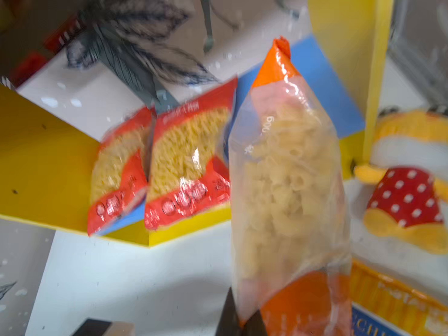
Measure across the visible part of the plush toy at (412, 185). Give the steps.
Real size: about 17.3 cm
Edges: (404, 112), (420, 247)
Size in the image = sqrt((420 - 404)^2 + (247 - 112)^2) = 136 px
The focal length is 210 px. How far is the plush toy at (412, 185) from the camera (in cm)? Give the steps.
Distance = focal length * real size / size in the image = 210 * 17.3 / 136 = 26.7 cm
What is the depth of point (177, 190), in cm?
28.1
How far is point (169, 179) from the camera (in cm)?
29.3
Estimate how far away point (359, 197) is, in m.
0.352
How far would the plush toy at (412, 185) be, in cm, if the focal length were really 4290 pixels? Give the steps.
Distance = focal length * real size / size in the image = 4290 * 17.3 / 136 = 545.7 cm
